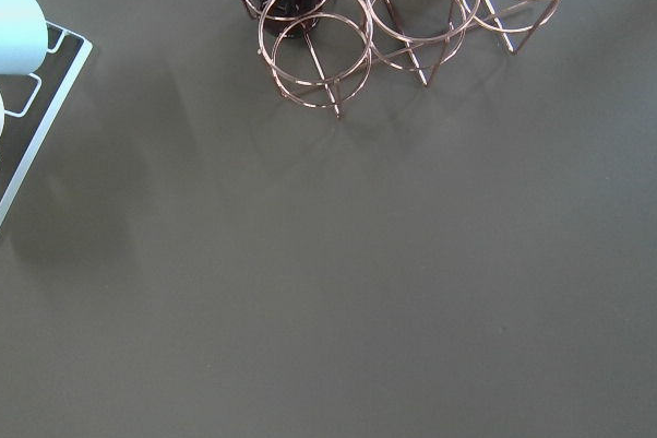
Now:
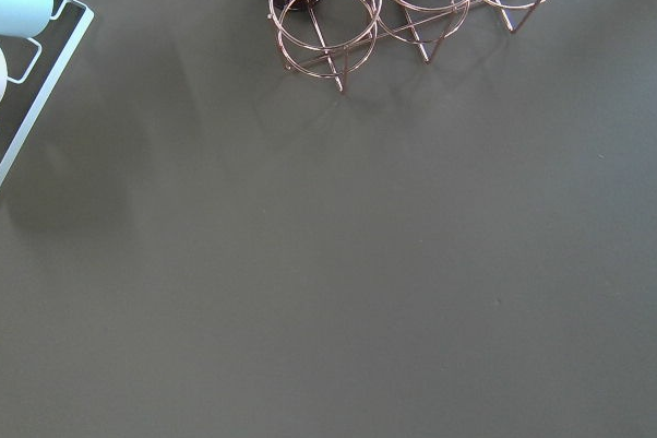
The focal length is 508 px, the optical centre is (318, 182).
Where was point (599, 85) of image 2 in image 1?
[603, 105]
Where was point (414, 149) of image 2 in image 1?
[413, 174]
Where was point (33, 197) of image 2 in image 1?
[35, 229]
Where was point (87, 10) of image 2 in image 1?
[85, 42]
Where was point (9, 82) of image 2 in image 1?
[9, 117]
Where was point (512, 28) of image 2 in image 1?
[512, 49]
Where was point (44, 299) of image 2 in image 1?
[47, 331]
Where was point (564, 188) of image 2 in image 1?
[568, 212]
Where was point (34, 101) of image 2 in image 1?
[35, 133]
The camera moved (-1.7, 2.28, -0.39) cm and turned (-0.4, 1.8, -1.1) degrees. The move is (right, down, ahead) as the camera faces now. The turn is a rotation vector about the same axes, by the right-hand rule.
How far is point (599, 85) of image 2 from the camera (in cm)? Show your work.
Match in image 1: (603, 105)
Lens distortion: small
With the camera's turn undone = (603, 105) rotated by (0.4, -1.8, 1.1) degrees = (584, 108)
Disparity in y = 108 - 85 = 23 px
Pixels from centre = 108 - 182 = -74 px
Depth = (focal length × move down - pixels from centre × move ahead) / disparity = (508 × 2.28 - (-74) × (-0.39)) / 23 = (1158.24 - 28.86) / 23 = 1129.38 / 23 = 49.1 cm
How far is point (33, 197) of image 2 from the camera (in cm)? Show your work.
Match in image 1: (35, 229)
Lens distortion: small
With the camera's turn undone = (35, 229) rotated by (0.4, -1.8, 1.1) degrees = (13, 221)
Disparity in y = 221 - 197 = 24 px
Pixels from centre = 221 - 182 = 39 px
Depth = (focal length × move down - pixels from centre × move ahead) / disparity = (508 × 2.28 - 39 × (-0.39)) / 24 = (1158.24 - (-15.21)) / 24 = 1173.45 / 24 = 48.9 cm
